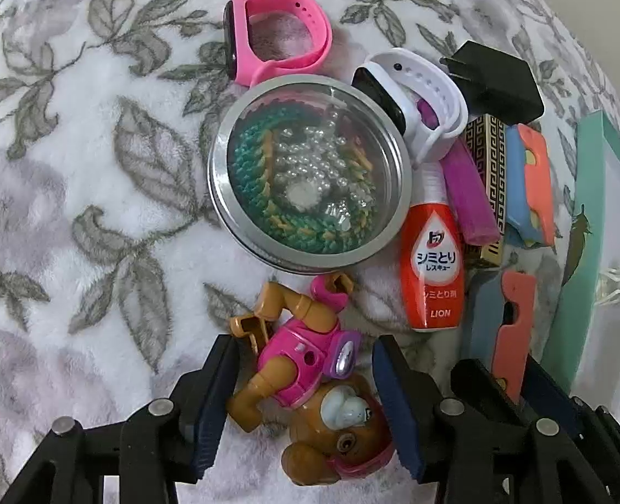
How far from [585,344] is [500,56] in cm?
17.4

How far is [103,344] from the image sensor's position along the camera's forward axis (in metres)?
0.107

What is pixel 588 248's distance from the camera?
0.545ft

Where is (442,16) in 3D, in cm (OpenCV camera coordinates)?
(9.3, -16.3, 18.0)

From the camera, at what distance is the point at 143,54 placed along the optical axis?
12.2 centimetres

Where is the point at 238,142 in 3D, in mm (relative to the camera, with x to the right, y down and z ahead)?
(-22, -34, 99)

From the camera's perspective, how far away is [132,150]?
118mm

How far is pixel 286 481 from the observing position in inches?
4.73

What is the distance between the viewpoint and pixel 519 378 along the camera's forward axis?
0.138 metres

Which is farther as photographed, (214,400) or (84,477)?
(214,400)

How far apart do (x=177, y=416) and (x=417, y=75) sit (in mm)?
169

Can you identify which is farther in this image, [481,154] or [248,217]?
[481,154]

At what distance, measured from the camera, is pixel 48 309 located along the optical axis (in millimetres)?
101

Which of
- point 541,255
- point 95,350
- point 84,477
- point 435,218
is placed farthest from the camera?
point 541,255

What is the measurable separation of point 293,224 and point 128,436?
76 mm

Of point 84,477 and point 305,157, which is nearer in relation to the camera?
point 84,477

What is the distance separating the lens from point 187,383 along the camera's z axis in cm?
8.8

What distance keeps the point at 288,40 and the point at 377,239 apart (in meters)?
0.110

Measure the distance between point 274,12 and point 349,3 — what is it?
49mm

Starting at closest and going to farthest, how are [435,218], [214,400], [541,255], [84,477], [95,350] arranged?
[84,477]
[214,400]
[95,350]
[435,218]
[541,255]

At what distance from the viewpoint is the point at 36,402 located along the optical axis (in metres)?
0.094

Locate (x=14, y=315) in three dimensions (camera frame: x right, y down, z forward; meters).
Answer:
(-0.119, 0.025, 0.096)

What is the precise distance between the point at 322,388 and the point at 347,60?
0.150 metres
